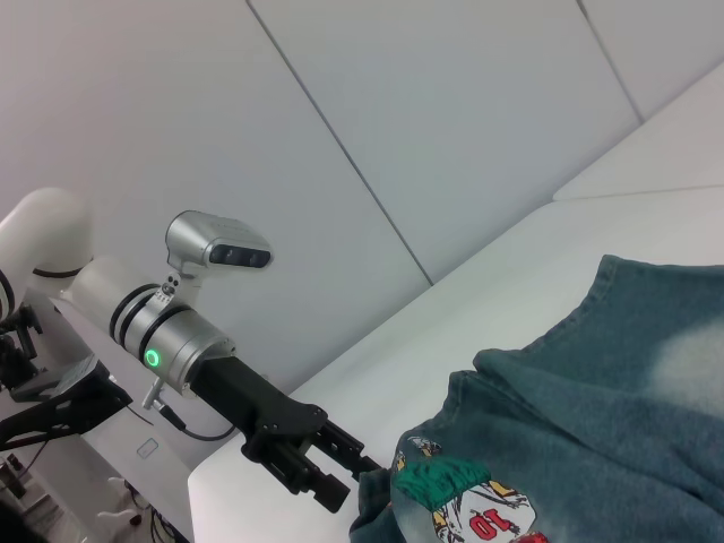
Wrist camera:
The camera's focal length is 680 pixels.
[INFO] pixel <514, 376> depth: 0.49 meters.
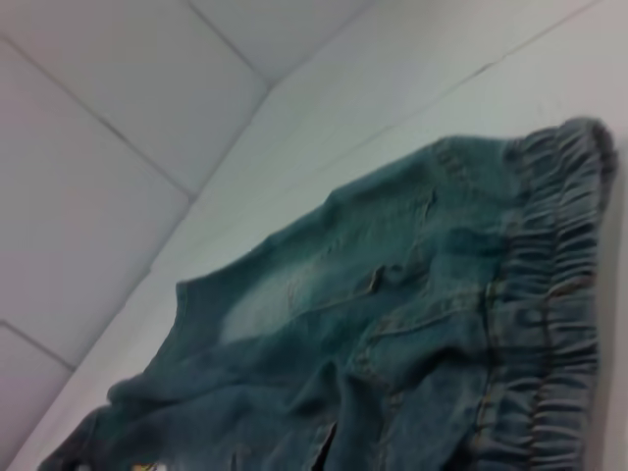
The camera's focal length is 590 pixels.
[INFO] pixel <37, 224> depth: 0.96 meters.
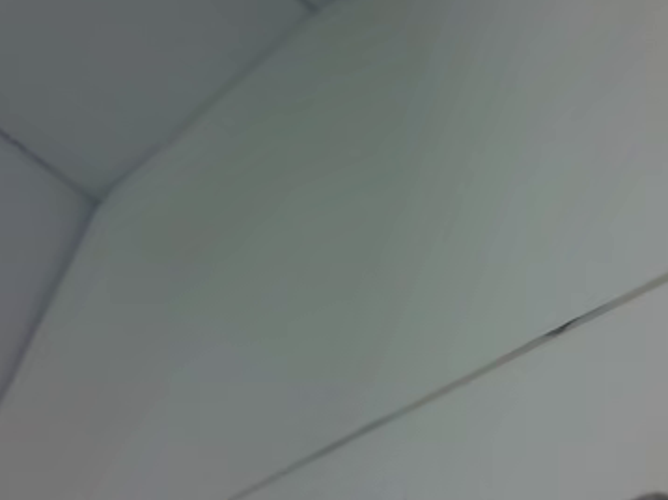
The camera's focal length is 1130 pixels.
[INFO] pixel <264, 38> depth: 1.10 meters.
